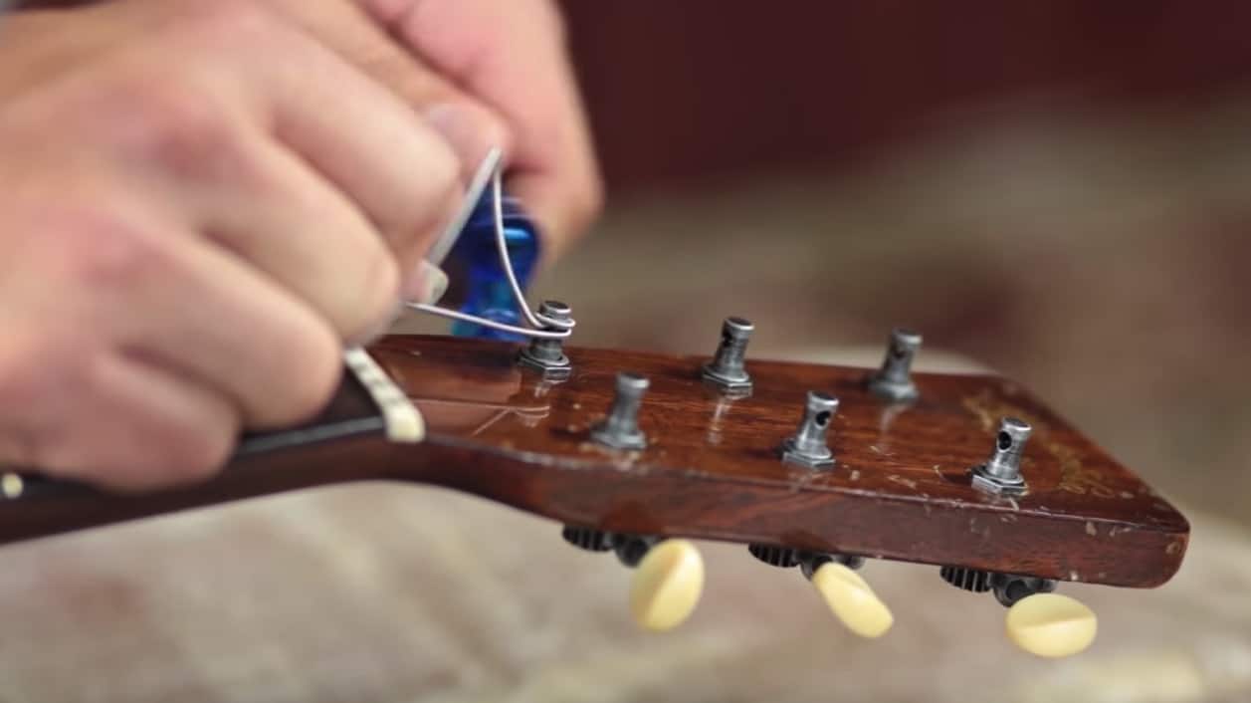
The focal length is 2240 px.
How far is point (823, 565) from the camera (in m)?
0.491
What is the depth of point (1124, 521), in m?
0.505
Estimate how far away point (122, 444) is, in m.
0.419
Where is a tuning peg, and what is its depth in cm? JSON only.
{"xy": [835, 585], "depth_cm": 48.2}
